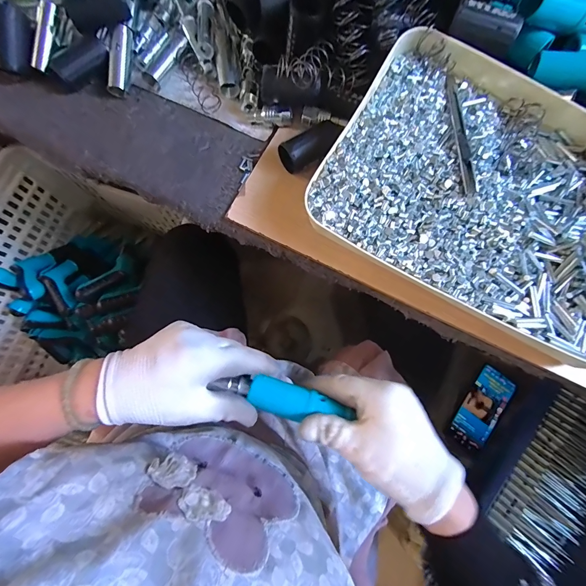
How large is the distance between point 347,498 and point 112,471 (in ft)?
0.98

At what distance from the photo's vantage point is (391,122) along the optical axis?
1.017ft

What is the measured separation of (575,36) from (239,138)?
1.155 ft

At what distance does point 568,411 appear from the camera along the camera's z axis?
1.706ft

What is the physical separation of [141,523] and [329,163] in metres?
0.31

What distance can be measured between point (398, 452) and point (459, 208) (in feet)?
0.71

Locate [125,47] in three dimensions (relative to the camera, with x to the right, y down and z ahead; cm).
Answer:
(-18.9, -27.7, 36.2)

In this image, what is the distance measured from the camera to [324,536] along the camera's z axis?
0.829ft

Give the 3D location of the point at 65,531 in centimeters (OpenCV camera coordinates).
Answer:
(-13.5, 14.1, 19.0)

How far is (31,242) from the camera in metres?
0.79

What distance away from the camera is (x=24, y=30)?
351 millimetres

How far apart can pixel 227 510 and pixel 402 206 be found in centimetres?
28.4

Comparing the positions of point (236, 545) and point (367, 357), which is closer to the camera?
point (236, 545)

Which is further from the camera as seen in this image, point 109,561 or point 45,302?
point 45,302

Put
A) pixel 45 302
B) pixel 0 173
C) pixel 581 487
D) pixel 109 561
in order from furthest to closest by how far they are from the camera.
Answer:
pixel 45 302
pixel 0 173
pixel 581 487
pixel 109 561

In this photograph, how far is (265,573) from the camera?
20.2cm

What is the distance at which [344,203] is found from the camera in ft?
0.96

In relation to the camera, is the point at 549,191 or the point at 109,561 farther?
the point at 549,191

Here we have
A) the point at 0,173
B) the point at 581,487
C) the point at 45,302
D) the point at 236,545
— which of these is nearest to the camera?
the point at 236,545

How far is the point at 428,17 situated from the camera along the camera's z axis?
304 millimetres

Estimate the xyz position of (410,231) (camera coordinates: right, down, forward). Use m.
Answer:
(0.107, -0.056, 0.294)

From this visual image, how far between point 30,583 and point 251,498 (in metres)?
0.14

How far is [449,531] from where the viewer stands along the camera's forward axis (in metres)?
0.23
